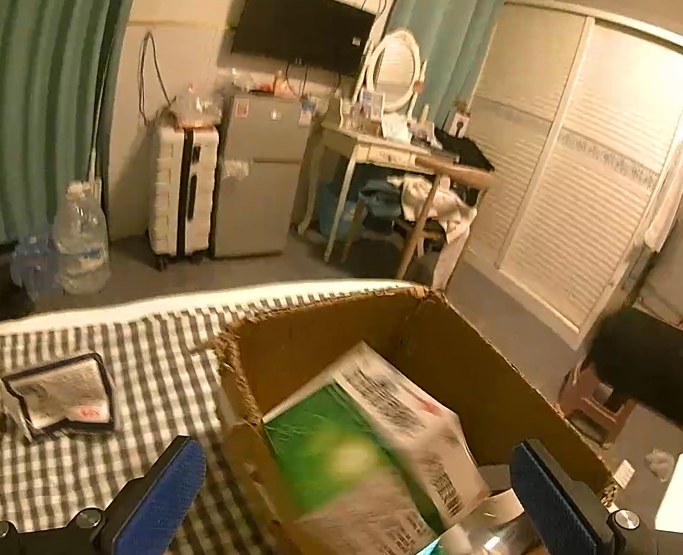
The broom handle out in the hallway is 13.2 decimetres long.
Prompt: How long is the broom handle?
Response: The broom handle is 13.2 decimetres long.

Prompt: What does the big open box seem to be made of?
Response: It seems to be made of brown cardboard.

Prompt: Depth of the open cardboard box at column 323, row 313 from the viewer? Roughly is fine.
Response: It's 1 ft away.

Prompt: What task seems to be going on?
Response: The gripper seems to be putting items into a box or taking them out.

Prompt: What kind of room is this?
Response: A lived-in bedroom

